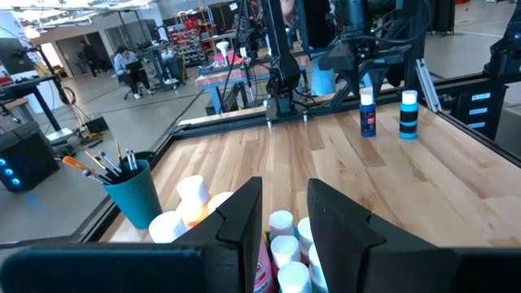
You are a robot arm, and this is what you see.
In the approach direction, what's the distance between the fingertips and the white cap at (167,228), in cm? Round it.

7 centimetres ahead.

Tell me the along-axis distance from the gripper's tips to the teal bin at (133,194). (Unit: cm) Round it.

Something like 29 centimetres.

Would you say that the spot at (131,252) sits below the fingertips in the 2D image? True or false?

True.

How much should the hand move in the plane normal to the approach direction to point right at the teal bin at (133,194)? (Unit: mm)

It's 226 millimetres left and 165 millimetres down.

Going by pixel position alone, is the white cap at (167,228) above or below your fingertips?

In the image, the white cap at (167,228) is below the fingertips.

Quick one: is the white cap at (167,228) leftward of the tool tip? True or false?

True.

